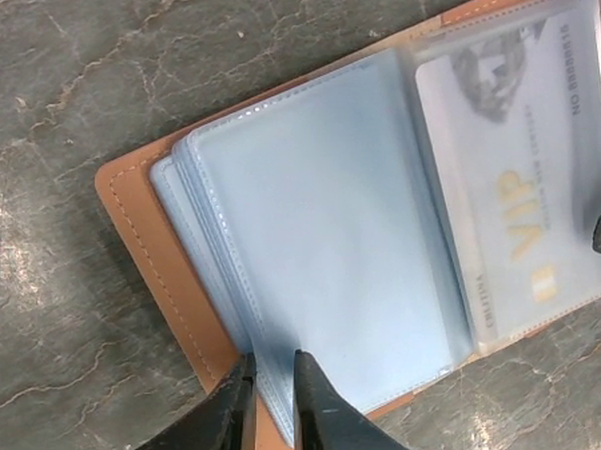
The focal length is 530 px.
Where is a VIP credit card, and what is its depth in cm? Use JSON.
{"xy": [510, 91], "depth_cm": 14.5}
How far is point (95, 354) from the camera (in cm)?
14.0
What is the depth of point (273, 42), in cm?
13.2
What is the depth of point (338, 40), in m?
0.137
